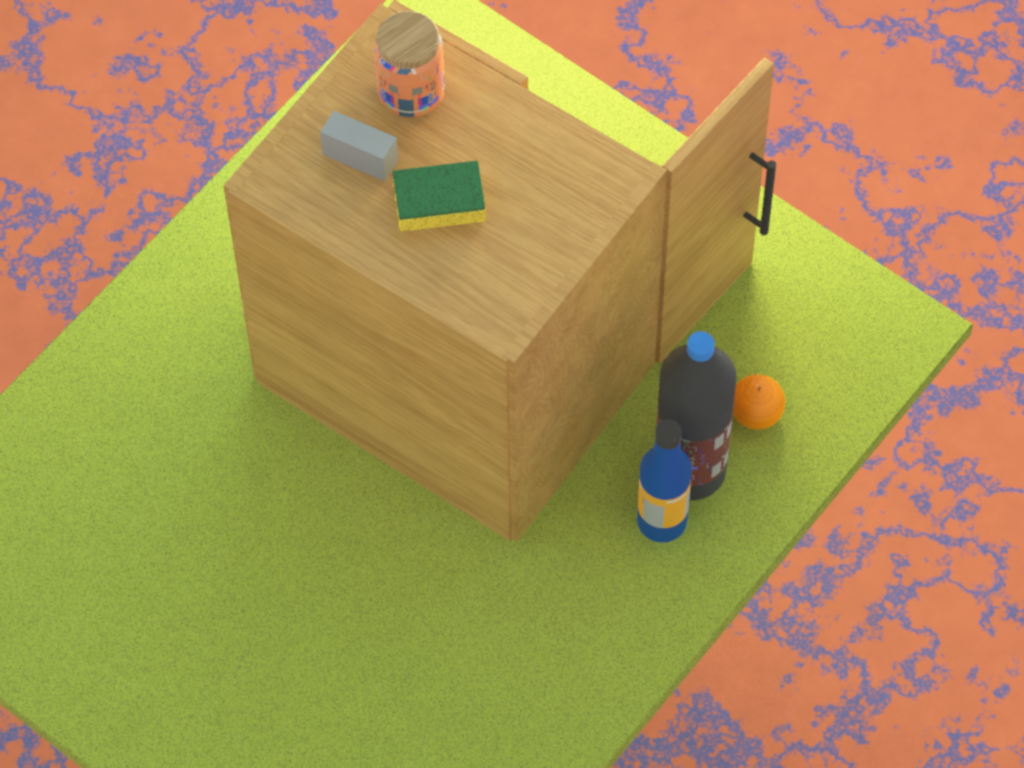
the sponge at pixel (439, 195) measured width: 10 cm
depth of the bottle at pixel (700, 408): 377 cm
true length of the jar: 12 cm
measured depth of the jar: 362 cm
